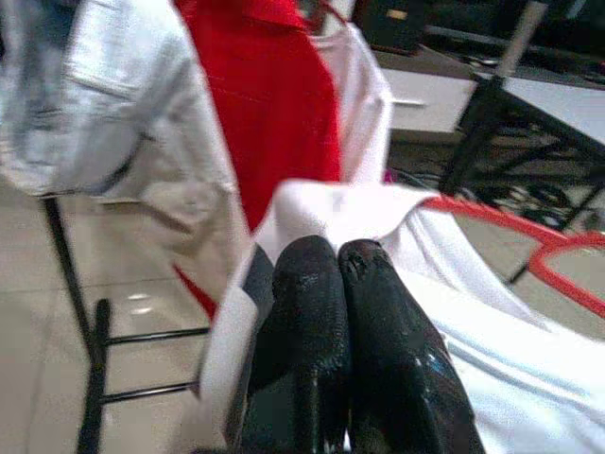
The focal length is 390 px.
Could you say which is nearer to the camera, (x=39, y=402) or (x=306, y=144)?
(x=306, y=144)

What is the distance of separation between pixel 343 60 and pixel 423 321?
455 mm

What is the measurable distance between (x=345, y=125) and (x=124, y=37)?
9.91 inches

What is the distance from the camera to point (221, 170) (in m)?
0.425

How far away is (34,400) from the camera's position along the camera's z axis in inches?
31.64

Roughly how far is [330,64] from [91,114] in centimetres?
27.6

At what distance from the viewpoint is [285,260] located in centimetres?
8.2

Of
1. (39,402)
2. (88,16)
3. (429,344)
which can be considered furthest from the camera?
(39,402)

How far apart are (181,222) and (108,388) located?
21.95 inches

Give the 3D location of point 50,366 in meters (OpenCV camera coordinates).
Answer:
(-0.568, 0.311, 0.856)

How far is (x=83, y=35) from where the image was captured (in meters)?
0.342

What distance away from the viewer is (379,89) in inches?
17.76

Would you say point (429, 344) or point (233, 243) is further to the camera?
point (233, 243)

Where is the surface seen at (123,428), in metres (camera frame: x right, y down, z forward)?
(-0.372, 0.413, 0.785)

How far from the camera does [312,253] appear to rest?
0.081 m

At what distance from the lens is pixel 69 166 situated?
41.2 cm

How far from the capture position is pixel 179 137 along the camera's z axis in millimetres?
422

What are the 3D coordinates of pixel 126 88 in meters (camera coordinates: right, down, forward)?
(-0.172, -0.133, 0.369)

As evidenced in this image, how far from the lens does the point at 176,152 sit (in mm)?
440

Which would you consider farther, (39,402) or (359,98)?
(39,402)

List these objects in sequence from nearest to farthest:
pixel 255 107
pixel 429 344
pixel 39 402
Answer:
pixel 429 344, pixel 255 107, pixel 39 402

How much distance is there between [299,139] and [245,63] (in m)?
0.115
